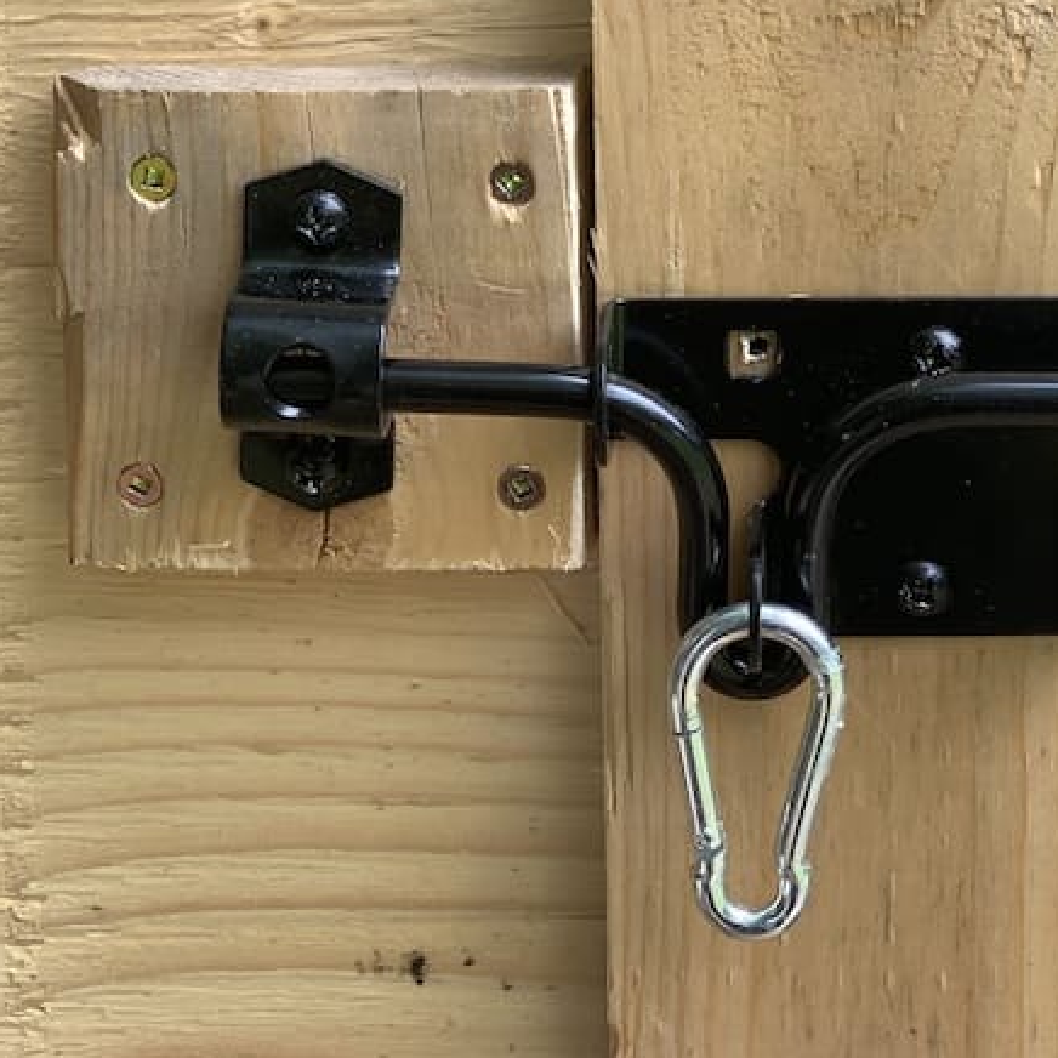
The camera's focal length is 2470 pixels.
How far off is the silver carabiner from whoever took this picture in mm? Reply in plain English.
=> Close to 423mm.
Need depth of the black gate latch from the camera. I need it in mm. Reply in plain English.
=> It's about 441mm away.
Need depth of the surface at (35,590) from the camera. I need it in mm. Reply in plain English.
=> It's about 471mm away.
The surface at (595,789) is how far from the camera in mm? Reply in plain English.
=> Maybe 476mm.
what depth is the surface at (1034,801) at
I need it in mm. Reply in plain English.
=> 454mm or so.
